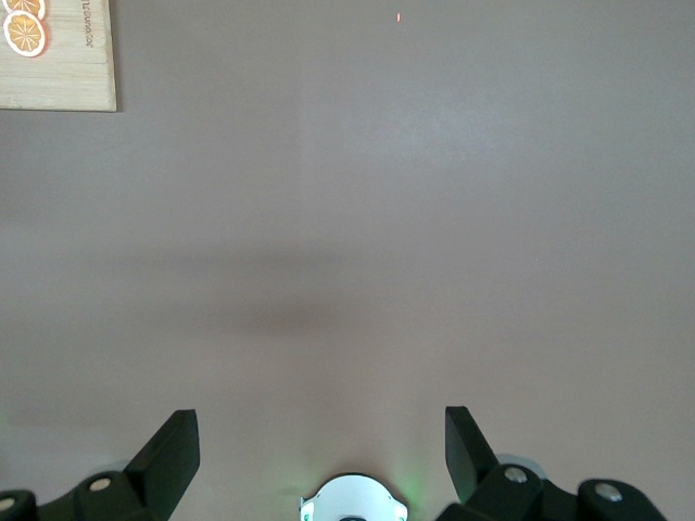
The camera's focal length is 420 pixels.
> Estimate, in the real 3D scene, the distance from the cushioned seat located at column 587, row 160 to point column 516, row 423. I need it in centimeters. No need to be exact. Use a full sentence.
I can't spot any cushioned seat.
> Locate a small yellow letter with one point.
I don't see the small yellow letter anywhere in the frame.
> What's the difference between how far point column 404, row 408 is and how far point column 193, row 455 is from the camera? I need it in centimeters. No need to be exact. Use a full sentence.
With point column 193, row 455 set to zero depth, point column 404, row 408 sits at 56 cm.
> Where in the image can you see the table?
column 324, row 444
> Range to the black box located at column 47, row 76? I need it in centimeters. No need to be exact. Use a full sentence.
I don't see any black box in this image.
